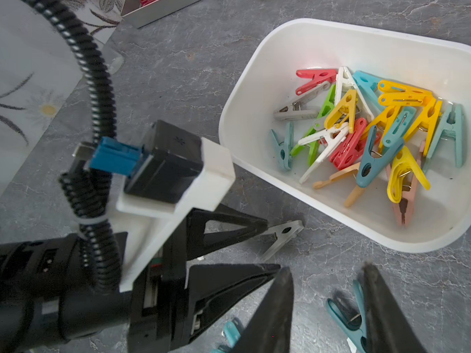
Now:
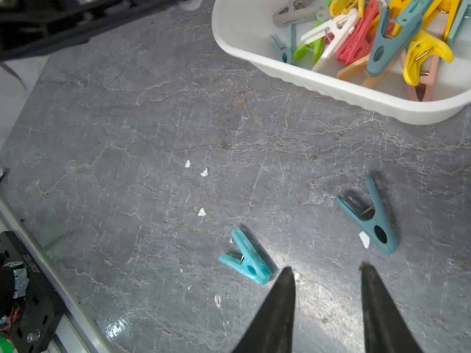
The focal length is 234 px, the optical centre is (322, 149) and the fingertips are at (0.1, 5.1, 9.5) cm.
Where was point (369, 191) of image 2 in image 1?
[356, 297]
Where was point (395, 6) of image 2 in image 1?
[381, 120]
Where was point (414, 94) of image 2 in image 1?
[397, 209]
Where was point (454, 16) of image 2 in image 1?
[431, 137]
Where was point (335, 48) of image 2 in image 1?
[329, 153]
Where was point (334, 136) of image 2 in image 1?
[325, 234]
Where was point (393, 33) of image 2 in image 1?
[379, 149]
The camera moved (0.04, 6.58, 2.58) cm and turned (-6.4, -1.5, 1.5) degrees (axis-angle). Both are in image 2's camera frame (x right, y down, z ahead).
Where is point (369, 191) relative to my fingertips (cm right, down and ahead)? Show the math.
In image 1: (356, 297)
Lens distortion: small, but non-square pixels can throw off triangulation
Depth by eye: about 18.7 cm
Right of the camera: about 3.8 cm
Down from the camera: about 3.1 cm
Offset = (right, down, depth) - fingertips = (3.8, 3.1, 18.7) - (0.1, 5.1, 9.5) = (3.7, -2.0, 9.2) cm
Would closing now pinch that exact spot? no
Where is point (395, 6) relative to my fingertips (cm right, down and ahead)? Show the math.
In image 1: (381, 120)
Lens distortion: small, but non-square pixels can throw off triangulation
Depth by eye: about 21.4 cm
Right of the camera: about 6.6 cm
Down from the camera: about -12.2 cm
Offset = (right, down, depth) - fingertips = (6.6, -12.2, 21.4) - (0.1, 5.1, 9.5) = (6.5, -17.3, 11.9) cm
Would closing now pinch that exact spot? no
